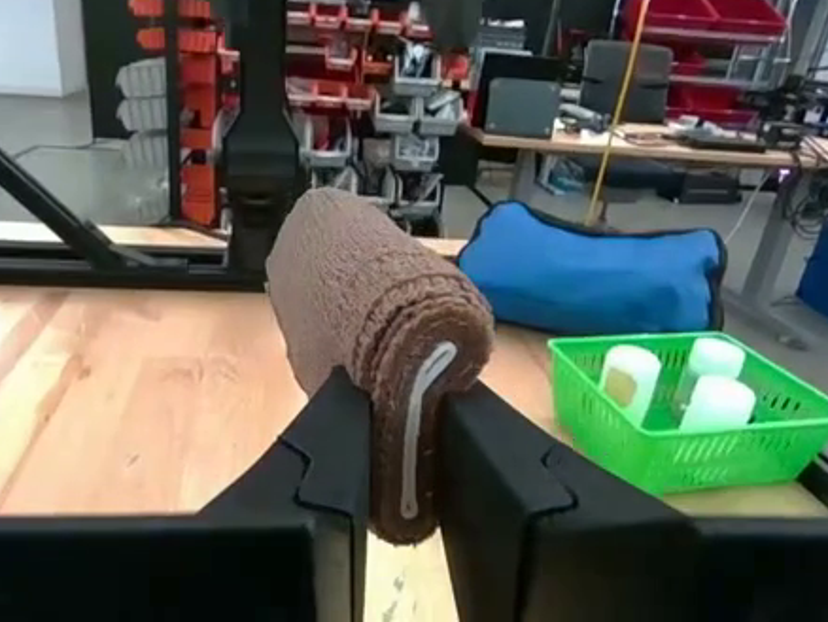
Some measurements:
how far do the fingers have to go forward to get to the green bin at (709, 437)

20.0 centimeters ahead.

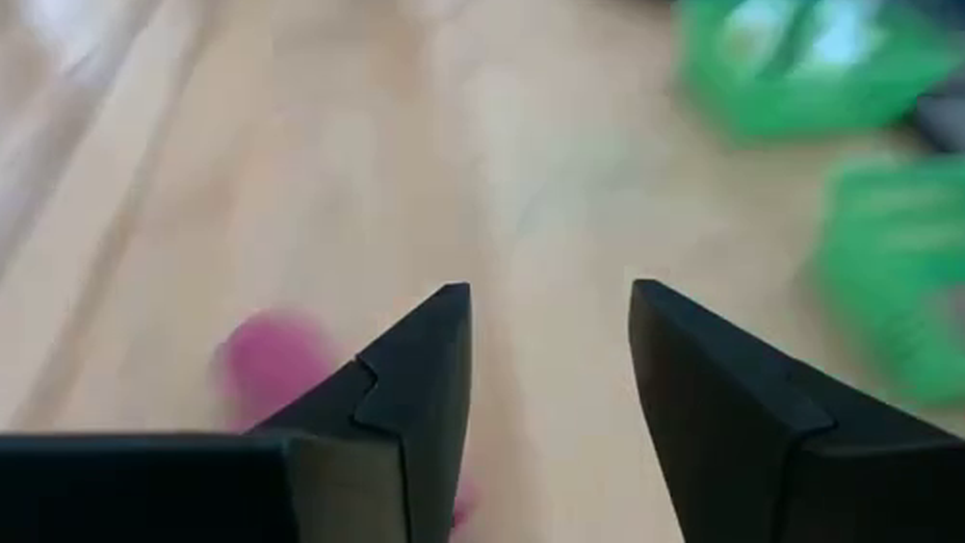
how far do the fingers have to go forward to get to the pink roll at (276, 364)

9.4 centimeters ahead.

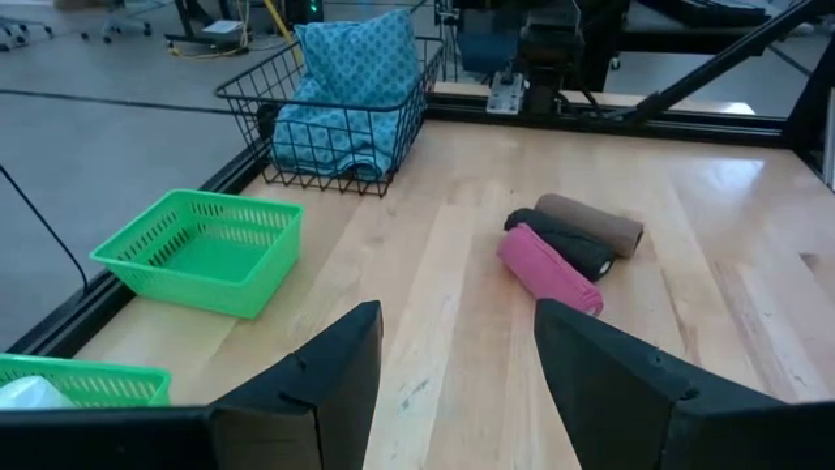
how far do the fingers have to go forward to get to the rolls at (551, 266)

23.4 centimeters ahead.

